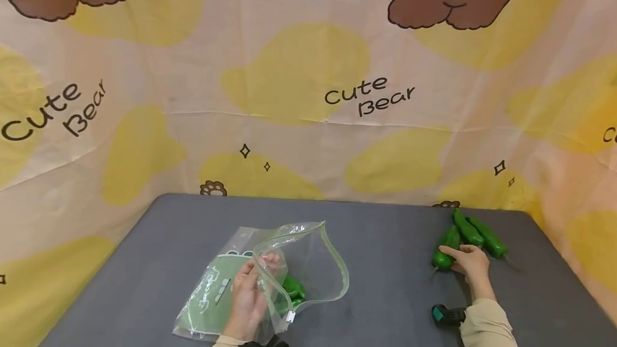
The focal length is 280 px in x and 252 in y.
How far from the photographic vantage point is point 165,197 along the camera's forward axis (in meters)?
0.792

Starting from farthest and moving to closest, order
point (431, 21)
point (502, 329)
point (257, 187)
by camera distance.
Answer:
point (257, 187), point (431, 21), point (502, 329)

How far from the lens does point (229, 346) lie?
1.339ft

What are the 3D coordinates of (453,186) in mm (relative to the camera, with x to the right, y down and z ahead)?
(374, 38, 714)

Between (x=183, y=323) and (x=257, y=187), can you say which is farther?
(x=257, y=187)

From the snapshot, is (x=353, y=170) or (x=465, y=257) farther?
(x=353, y=170)

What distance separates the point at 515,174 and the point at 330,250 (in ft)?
1.819

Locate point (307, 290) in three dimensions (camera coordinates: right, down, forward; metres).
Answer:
(-0.002, 0.252, 0.557)

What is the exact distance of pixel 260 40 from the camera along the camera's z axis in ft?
1.745

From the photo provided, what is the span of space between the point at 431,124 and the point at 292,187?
383 millimetres

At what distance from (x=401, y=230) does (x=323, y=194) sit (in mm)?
223

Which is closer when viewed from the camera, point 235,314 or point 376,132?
point 235,314

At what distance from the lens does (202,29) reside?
1.741 feet

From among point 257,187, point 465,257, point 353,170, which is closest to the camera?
point 465,257

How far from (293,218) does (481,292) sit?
1.436 ft

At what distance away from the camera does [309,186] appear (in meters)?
0.750

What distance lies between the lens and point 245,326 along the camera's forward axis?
42.6 cm

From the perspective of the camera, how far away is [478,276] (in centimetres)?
50.2

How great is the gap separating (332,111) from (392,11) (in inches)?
8.86

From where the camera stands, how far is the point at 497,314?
0.434 metres

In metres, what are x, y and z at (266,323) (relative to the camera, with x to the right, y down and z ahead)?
(-0.064, 0.259, 0.451)

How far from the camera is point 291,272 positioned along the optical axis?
1.900ft

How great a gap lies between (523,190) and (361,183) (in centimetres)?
42.5
